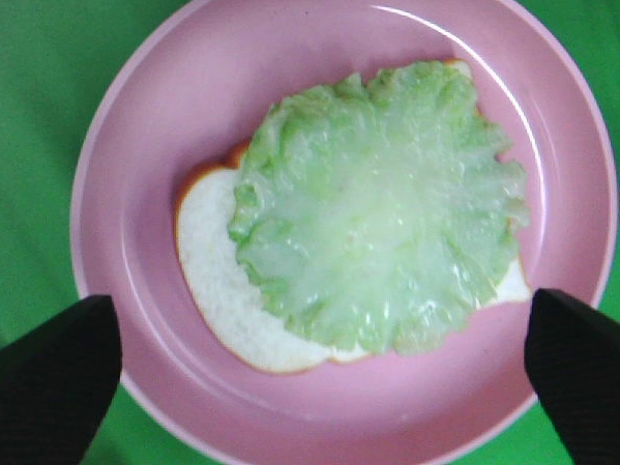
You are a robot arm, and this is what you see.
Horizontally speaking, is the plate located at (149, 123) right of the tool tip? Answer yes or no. No.
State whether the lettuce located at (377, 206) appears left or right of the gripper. Right for the lettuce located at (377, 206).
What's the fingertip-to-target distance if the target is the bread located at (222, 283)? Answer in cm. Looks like 8.3 centimeters.
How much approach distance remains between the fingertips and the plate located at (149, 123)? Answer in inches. The plate located at (149, 123) is 3.4 inches ahead.
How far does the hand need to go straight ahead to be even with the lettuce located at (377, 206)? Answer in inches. 3.1 inches from the fingertips.
